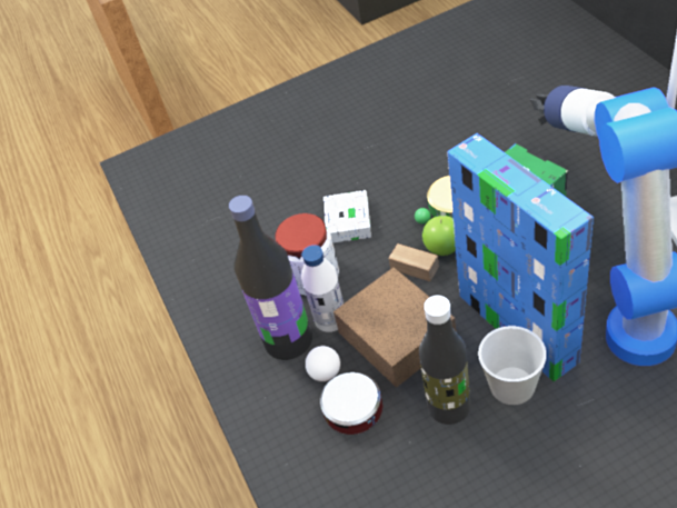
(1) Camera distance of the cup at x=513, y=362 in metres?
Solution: 1.2
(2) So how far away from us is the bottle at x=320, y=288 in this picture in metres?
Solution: 1.2
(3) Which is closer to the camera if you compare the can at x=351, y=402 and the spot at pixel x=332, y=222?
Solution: can at x=351, y=402
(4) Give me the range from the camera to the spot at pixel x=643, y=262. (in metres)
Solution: 1.1
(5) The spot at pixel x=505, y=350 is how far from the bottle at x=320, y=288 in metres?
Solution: 0.3
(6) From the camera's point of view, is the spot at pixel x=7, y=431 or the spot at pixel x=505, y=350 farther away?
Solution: spot at pixel x=7, y=431
